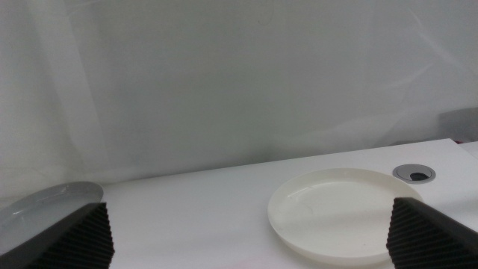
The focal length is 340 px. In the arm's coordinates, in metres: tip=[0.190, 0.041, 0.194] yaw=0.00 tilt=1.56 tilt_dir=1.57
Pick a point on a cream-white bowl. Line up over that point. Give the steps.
Cream-white bowl: at (340, 213)
Where the gripper would land: below the picture
Error right in the picture ≈ 0.101 m
Error up in the picture ≈ 0.267 m
Picture right, in the arm's axes = (cos(yaw), sin(yaw)) = (cos(0.00), sin(0.00)) = (1.000, 0.000)
Picture up, in the arm's axes = (-sin(yaw), cos(yaw)) = (0.000, 1.000)
Move = error right × picture right + error up × picture up = 0.101 × (1.000, 0.000) + 0.267 × (0.000, 1.000) = (0.101, 0.267) m
Goal = tip + move = (0.190, 0.041) + (0.101, 0.267) = (0.291, 0.308) m
Length of the move = √(0.101² + 0.267²) = 0.285 m
Lined up before moving (within 0.02 m)? 0.285 ≥ 0.02, so no
